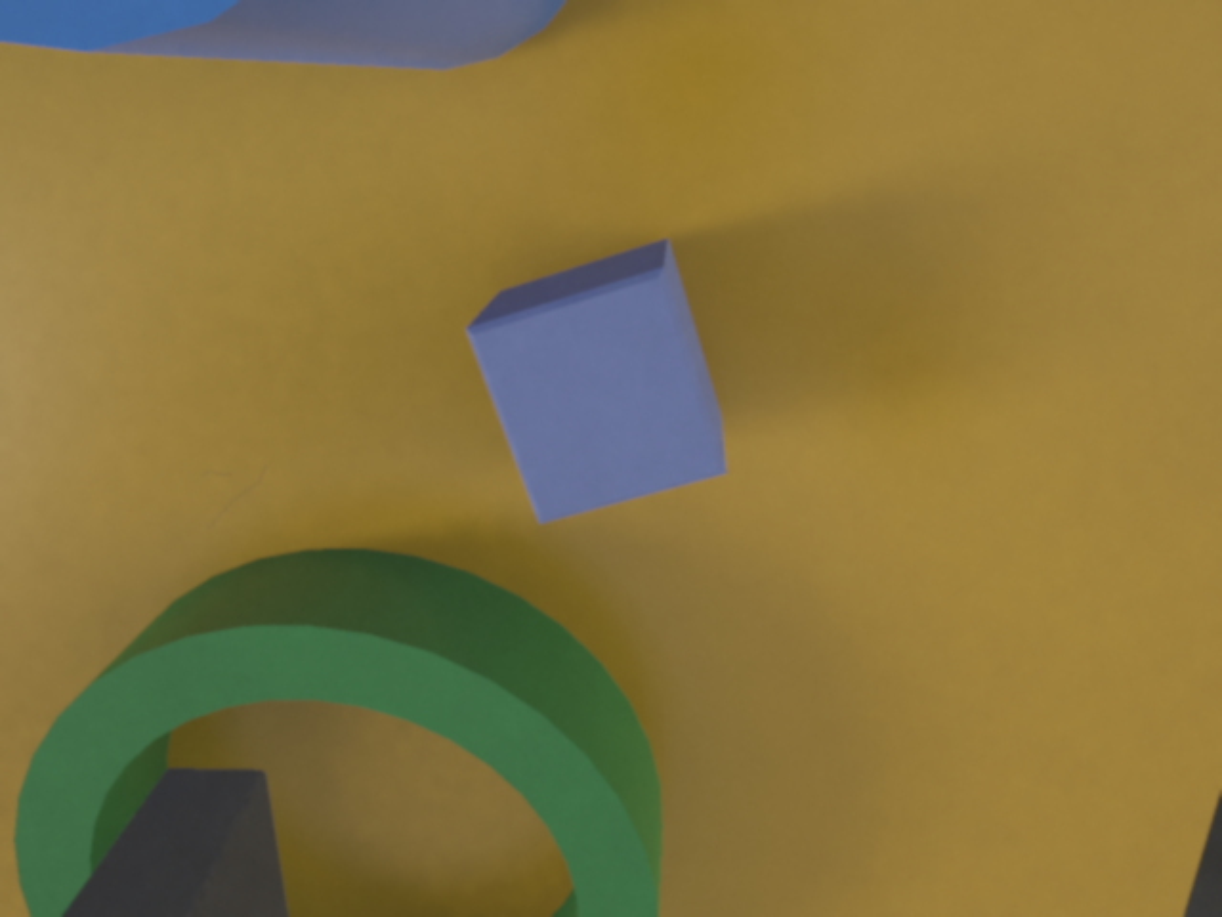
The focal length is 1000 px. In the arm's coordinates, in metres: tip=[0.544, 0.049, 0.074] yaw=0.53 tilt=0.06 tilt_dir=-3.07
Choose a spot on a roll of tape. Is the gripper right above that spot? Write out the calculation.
Roll of tape: pixel (377, 658)
Spot straight below the gripper: (714, 534)
Offset right in the image ≈ -0.046 m
Offset up in the image ≈ -0.009 m
Image right, in the arm's axes = (cos(yaw), sin(yaw)) = (cos(0.53), sin(0.53)) = (0.863, 0.506)
Image up, in the arm's axes = (-sin(yaw), cos(yaw)) = (-0.506, 0.863)
Move = offset right · image right + offset up · image up = -0.046 · (0.863, 0.506) + (-0.009) · (-0.506, 0.863) = (-0.035, -0.031) m
Target = tip + move = (0.544, 0.049) + (-0.035, -0.031) = (0.509, 0.018) m
Length of the move = √((-0.035)² + (-0.031)²) = 0.047 m
Lined up (within 0.02 m)? 0.047 ≥ 0.02, so no
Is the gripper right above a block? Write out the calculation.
Block: pixel (600, 383)
Spot straight below the gripper: (714, 534)
Offset right in the image ≈ -0.015 m
Offset up in the image ≈ 0.031 m
Image right, in the arm's axes = (cos(yaw), sin(yaw)) = (cos(0.53), sin(0.53)) = (0.863, 0.506)
Image up, in the arm's axes = (-sin(yaw), cos(yaw)) = (-0.506, 0.863)
Move = offset right · image right + offset up · image up = -0.015 · (0.863, 0.506) + 0.031 · (-0.506, 0.863) = (-0.029, 0.019) m
Target = tip + move = (0.544, 0.049) + (-0.029, 0.019) = (0.515, 0.068) m
Length of the move = √((-0.029)² + 0.019²) = 0.035 m
Lined up (within 0.02 m)? 0.035 ≥ 0.02, so no
